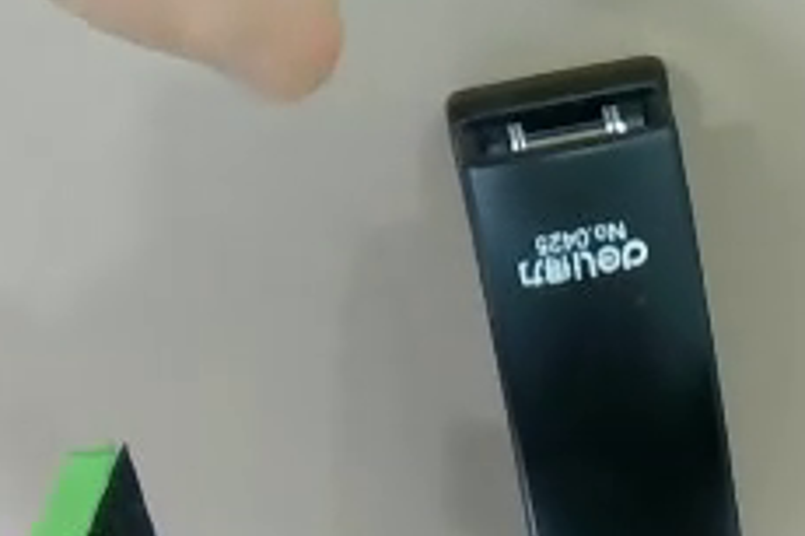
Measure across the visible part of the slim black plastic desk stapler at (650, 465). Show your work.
True span ~ 2.8 cm
Edge pixels: (521, 491), (731, 450)
Span in the image = sqrt((731 - 521)**2 + (491 - 450)**2) = 214 px
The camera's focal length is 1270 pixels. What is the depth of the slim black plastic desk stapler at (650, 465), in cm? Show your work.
Depth = focal length * true span / span in the image = 1270 * 2.8 / 214 = 16.6 cm
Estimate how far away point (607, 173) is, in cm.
15.6
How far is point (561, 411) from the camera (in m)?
0.16
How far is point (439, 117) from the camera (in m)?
0.19
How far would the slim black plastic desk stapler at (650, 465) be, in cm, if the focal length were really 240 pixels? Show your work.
Depth = focal length * true span / span in the image = 240 * 2.8 / 214 = 3.1 cm
